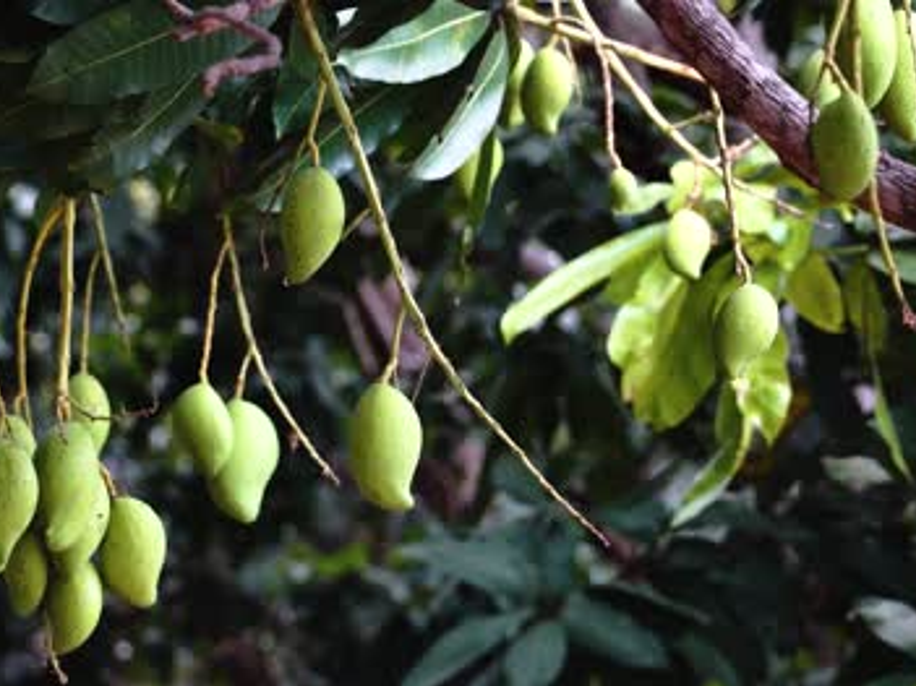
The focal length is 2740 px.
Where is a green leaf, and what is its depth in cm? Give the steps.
Location: (578, 277)
Opposite edges: (502, 327), (664, 223)
Apparent size = √((664 - 502)² + (327 - 223)²) = 193 px
True size ≈ 16.6 cm
Distance from the camera = focal length · true size / apparent size = 2740 · 16.6 / 193 = 235.7 cm
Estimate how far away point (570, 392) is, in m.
2.982
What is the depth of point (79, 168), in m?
1.824
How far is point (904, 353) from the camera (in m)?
2.462
